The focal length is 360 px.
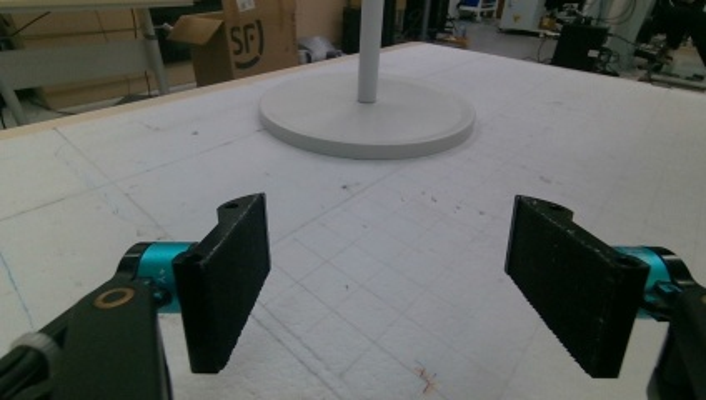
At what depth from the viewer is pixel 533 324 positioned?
15.7 centimetres

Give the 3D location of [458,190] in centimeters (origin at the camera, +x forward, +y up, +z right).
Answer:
(24.7, 0.6, 7.2)

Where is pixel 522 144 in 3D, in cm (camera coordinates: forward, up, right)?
(31.5, 4.9, 14.7)

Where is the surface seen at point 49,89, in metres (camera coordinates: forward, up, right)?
(1.923, 0.595, -1.631)

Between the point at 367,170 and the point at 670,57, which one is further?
the point at 670,57

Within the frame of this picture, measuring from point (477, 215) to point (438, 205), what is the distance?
0.94 inches

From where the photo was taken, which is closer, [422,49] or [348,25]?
[422,49]

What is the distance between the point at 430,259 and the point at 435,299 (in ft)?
0.089

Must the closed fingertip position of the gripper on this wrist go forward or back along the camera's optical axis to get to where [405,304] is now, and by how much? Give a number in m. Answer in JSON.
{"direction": "forward", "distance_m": 0.050}

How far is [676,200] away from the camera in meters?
0.245

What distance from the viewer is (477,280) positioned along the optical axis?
177mm

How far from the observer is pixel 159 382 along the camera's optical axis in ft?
0.148

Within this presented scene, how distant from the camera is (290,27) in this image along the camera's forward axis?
6.628ft

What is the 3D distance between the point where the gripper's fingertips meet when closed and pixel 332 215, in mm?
106

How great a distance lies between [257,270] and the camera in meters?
0.098

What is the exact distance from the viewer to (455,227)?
21.2 centimetres

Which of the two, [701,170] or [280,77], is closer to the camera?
[701,170]

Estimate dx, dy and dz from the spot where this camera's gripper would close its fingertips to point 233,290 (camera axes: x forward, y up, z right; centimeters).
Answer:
(-3.3, -1.3, -3.6)

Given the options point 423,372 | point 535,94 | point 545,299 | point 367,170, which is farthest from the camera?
point 535,94

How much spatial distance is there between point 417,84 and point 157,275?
38.6cm

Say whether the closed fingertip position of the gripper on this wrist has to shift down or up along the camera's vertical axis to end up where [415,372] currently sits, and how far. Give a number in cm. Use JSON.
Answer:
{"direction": "down", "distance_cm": 5.8}

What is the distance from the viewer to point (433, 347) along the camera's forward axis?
5.74 inches

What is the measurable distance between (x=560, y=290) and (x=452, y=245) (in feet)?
0.384

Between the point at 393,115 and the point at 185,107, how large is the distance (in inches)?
8.21

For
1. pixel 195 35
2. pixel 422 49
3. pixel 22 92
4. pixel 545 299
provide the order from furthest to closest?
1. pixel 22 92
2. pixel 195 35
3. pixel 422 49
4. pixel 545 299

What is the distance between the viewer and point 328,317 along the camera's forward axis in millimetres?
156

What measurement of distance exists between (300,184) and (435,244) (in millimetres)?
100
